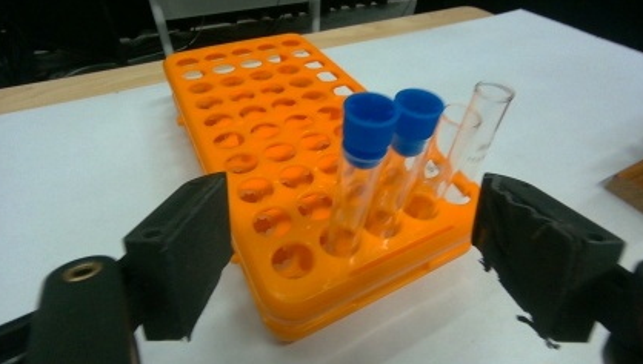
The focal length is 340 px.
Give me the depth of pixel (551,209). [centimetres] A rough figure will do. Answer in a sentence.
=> The depth is 7 cm.
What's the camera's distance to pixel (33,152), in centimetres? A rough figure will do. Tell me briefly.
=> 25 cm.
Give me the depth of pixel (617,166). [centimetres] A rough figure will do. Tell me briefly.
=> Depth: 27 cm.
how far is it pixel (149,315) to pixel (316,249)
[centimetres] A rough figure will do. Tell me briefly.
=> roughly 8 cm
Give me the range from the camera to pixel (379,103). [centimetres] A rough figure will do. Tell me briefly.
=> Roughly 10 cm.
